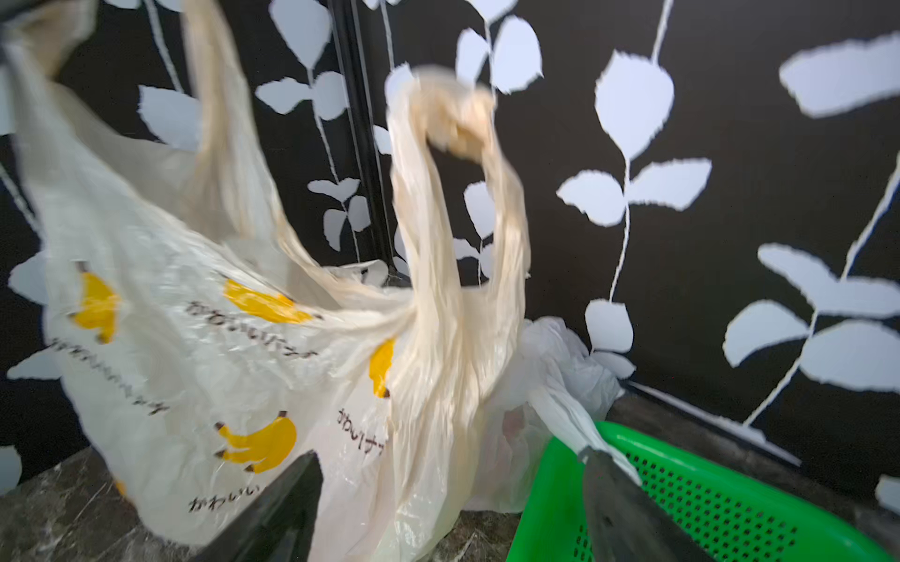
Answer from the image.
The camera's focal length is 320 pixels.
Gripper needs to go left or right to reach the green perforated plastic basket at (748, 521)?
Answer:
Right
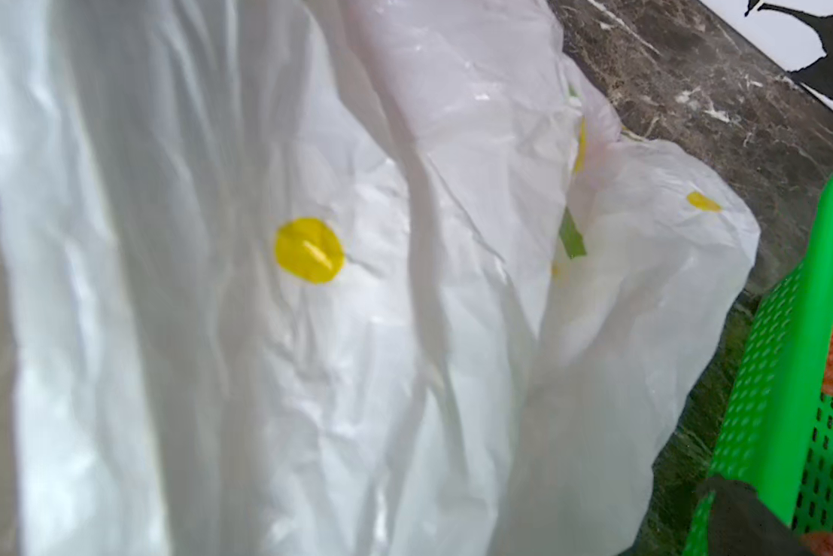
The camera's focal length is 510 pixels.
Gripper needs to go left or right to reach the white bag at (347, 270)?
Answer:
Left
